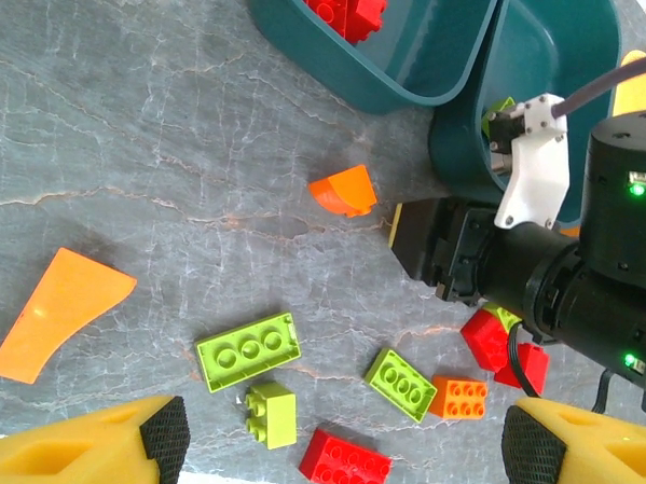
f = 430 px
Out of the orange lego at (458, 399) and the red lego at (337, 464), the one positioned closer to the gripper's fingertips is the red lego.
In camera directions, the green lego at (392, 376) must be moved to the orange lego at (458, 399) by 6.0 cm to the right, 2.6 cm down and 2.3 cm forward.
